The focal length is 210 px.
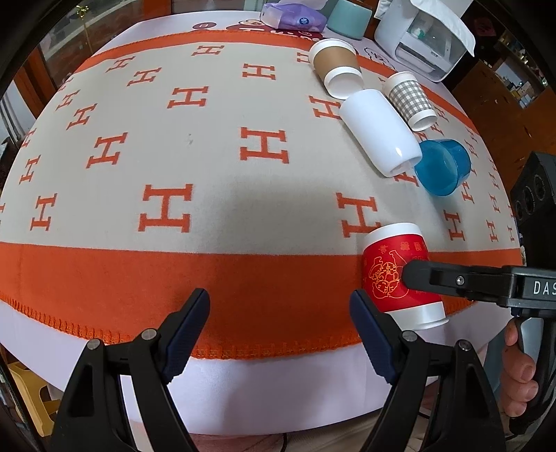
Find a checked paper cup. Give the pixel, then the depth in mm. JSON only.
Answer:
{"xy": [410, 101], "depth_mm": 227}

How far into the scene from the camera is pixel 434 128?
0.966 ft

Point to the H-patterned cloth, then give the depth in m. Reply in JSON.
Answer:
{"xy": [173, 156], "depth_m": 0.172}

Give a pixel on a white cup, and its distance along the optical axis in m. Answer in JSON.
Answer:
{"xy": [380, 134], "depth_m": 0.175}

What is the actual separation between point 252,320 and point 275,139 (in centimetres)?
16.6

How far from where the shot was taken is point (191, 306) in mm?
92

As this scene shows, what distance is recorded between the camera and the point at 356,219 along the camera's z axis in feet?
0.62

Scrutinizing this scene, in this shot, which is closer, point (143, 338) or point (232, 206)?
point (143, 338)

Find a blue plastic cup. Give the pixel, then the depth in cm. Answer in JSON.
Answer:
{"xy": [441, 167], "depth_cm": 19.7}

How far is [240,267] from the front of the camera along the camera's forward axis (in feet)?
0.51

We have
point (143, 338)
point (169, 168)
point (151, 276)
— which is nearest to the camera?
point (143, 338)

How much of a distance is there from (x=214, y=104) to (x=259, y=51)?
6.77 inches

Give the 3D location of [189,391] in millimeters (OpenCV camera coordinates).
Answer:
(-66, 117, 119)

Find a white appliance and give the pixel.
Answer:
(424, 38)

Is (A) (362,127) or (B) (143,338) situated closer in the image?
(B) (143,338)

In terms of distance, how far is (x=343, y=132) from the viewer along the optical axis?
8.74 inches

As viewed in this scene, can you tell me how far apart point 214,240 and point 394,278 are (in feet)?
0.44

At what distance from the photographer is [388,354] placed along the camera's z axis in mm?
64

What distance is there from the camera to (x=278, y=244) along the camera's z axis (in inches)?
6.57

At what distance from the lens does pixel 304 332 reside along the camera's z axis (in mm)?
150

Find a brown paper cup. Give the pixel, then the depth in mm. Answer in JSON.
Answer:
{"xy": [337, 66], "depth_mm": 201}

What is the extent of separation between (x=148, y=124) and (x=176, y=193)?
4.01 inches

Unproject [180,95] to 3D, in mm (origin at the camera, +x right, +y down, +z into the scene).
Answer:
(-115, -169, 197)
